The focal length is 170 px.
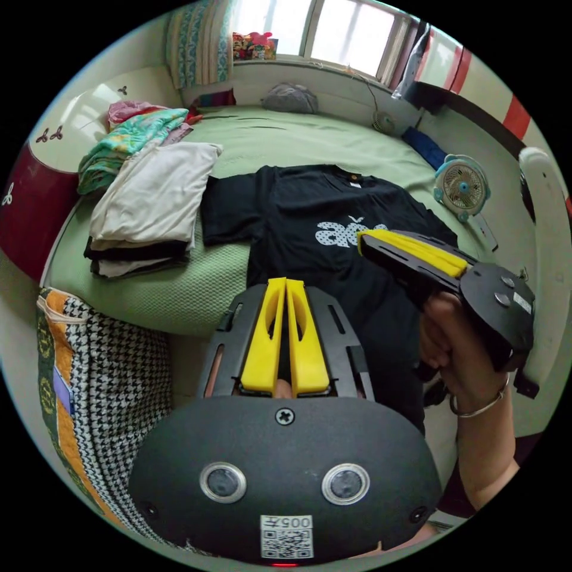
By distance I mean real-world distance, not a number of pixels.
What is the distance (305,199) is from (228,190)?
0.571 ft

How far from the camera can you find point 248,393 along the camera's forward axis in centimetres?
6.2

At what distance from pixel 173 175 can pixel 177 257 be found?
0.17 m

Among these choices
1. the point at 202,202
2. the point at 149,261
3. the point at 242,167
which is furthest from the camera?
the point at 242,167

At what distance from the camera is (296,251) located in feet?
0.97

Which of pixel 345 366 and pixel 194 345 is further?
pixel 194 345

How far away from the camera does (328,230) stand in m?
0.33

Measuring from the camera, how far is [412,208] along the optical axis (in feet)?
1.26

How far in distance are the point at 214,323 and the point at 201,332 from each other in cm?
3.8

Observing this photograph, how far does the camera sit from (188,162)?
25.3cm

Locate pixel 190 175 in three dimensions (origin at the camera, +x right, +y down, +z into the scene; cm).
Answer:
(-19.4, -22.7, 25.0)

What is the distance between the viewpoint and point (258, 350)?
0.245 ft

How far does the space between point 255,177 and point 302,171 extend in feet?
0.43

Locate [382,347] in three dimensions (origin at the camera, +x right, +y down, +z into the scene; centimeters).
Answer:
(15.8, 9.6, 24.7)

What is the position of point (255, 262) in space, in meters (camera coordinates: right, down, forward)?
(-0.056, -0.048, 0.278)

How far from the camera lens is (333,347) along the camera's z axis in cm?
7.7

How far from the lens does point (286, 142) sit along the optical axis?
1.515 feet

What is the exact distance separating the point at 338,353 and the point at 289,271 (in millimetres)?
220

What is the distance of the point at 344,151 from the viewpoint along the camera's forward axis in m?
0.50

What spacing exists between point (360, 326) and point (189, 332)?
31.4 cm

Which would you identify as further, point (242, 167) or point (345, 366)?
point (242, 167)

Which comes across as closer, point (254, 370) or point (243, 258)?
point (254, 370)

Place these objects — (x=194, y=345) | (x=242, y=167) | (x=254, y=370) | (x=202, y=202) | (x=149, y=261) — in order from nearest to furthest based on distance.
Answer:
(x=254, y=370) → (x=149, y=261) → (x=202, y=202) → (x=242, y=167) → (x=194, y=345)
